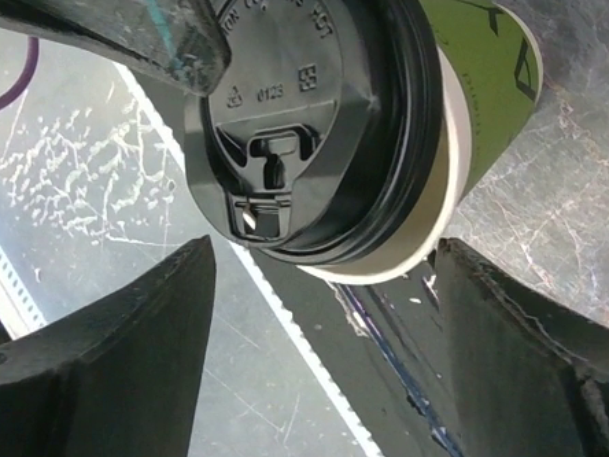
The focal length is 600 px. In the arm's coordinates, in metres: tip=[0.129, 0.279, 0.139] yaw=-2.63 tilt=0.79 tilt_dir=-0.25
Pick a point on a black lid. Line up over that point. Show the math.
Black lid: pixel (310, 140)
Spot straight below the gripper: (333, 243)
Error right in the picture ≈ -0.010 m
Error up in the picture ≈ 0.025 m
Picture right, in the arm's axes = (cos(yaw), sin(yaw)) = (cos(-2.63), sin(-2.63)) = (-0.872, -0.490)
Picture up, in the arm's axes = (-sin(yaw), cos(yaw)) = (0.490, -0.872)
Move = error right × picture right + error up × picture up = -0.010 × (-0.872, -0.490) + 0.025 × (0.490, -0.872) = (0.021, -0.017) m
Target = tip + move = (0.129, 0.279) + (0.021, -0.017) = (0.150, 0.262) m
Length of the move = √(0.021² + (-0.017)²) = 0.027 m
Lined up already (within 0.02 m)? 0.027 ≥ 0.02, so no
